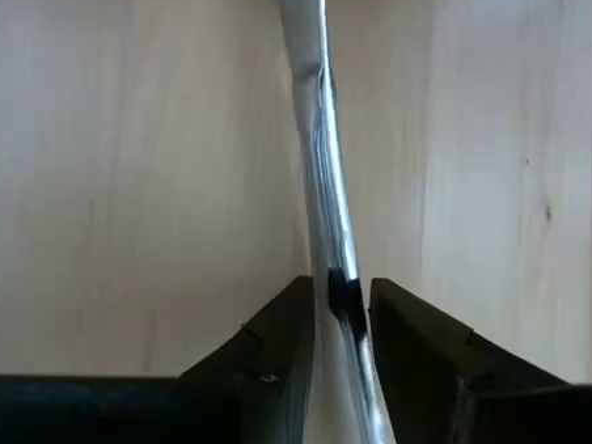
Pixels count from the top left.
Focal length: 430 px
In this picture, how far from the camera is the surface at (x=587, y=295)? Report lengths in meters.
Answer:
Approximately 0.180 m.
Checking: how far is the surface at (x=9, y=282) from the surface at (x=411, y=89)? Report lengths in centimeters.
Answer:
I'd say 12.2 cm.
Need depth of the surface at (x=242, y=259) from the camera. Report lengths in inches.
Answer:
The surface at (x=242, y=259) sits about 4.2 in away.
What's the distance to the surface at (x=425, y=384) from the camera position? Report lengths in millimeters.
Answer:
I'd say 66 mm.
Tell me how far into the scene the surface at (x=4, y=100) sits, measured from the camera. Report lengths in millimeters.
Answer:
85 mm, roughly.
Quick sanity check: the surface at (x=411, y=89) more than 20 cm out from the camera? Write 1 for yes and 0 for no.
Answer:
0
